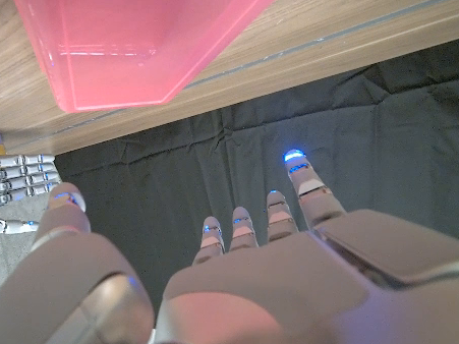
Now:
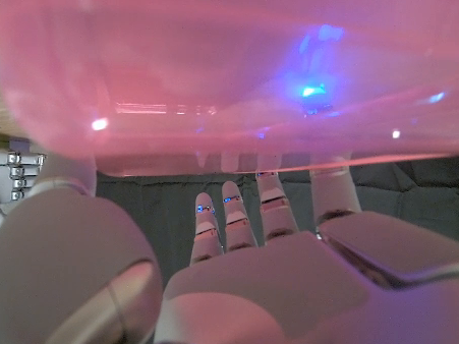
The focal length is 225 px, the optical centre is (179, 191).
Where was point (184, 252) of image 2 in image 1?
[183, 220]
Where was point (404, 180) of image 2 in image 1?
[376, 92]
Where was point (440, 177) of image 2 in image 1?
[410, 80]
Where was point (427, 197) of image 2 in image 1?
[401, 103]
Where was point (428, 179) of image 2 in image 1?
[399, 85]
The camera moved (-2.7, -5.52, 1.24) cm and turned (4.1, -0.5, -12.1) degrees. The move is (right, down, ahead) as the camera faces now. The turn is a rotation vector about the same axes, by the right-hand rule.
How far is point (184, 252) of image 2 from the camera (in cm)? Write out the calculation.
Same point in image 1: (183, 220)
Lens distortion: small
Without the rotation = (183, 220) rotated by (-4.1, 0.5, 12.1) degrees = (177, 237)
Shift in y = 237 - 252 = -15 px
Pixels from centre = 237 - 191 = 46 px
Depth = (focal length * move down - pixels from centre * move ahead) / shift = (225 * (-5.52) - 46 * 1.24) / (-15) = (-1242 - 57.04) / (-15) = -1299.04 / (-15) = 86.6 cm
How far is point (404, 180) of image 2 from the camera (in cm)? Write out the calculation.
Same point in image 1: (376, 92)
Lens distortion: small, but non-square pixels can throw off triangulation
Depth by eye ≈ 57.5 cm
